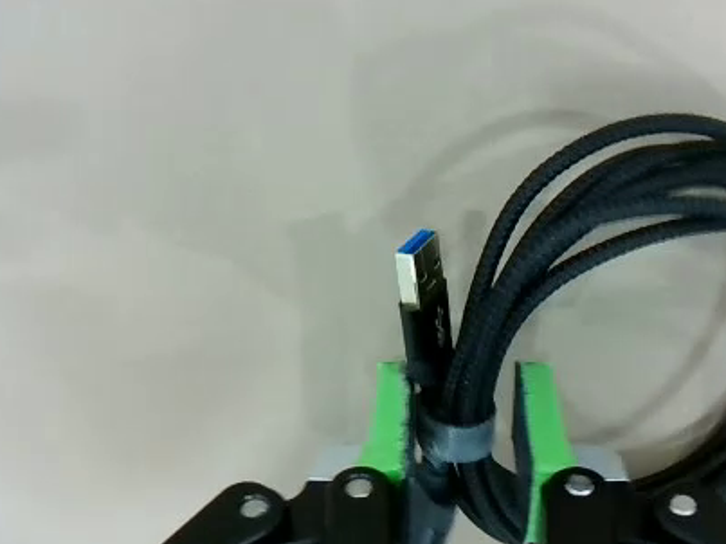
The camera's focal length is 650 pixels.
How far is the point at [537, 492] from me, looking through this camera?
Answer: The point at [537, 492] sits about 0.10 meters away.
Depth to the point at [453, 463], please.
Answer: Approximately 0.14 meters.
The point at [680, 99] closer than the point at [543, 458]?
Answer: No
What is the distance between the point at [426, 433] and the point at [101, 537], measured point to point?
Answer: roughly 0.15 meters
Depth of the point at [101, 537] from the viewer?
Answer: 0.22 meters from the camera.
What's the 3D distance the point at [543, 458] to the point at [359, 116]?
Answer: Somewhere around 0.09 meters.
